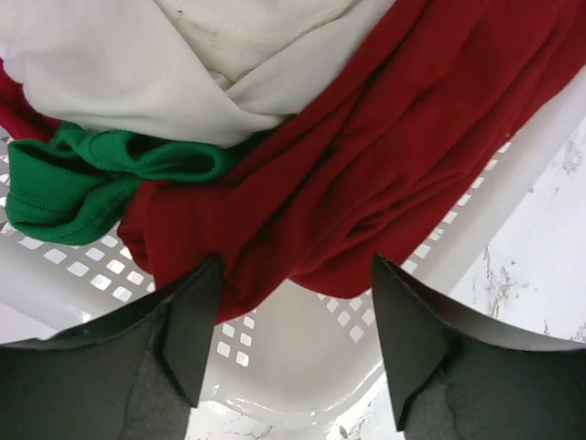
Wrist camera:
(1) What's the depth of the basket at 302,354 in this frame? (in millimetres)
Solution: 182 mm
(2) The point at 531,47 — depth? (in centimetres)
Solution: 13.3 cm
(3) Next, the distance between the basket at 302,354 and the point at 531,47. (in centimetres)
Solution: 16.5 cm
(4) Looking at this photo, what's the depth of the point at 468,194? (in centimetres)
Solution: 16.9 cm
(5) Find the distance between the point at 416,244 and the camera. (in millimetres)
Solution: 170 mm
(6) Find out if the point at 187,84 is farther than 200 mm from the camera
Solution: No
